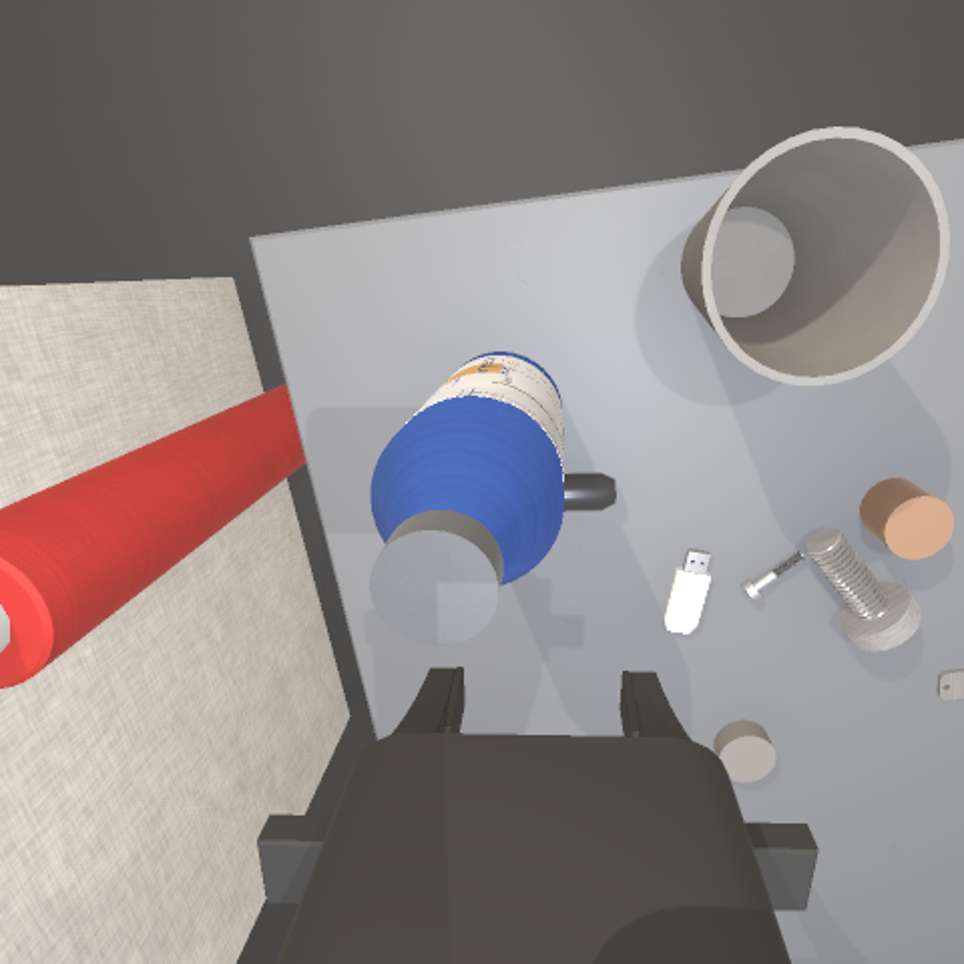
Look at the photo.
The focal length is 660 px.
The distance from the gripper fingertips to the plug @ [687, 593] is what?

about 22.1 centimetres

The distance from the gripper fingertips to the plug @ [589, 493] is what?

about 18.3 centimetres

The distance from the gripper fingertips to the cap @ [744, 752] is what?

about 28.0 centimetres

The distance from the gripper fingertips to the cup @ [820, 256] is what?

about 22.8 centimetres

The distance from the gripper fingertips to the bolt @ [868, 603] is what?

about 24.8 centimetres

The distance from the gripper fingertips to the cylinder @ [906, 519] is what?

about 24.5 centimetres

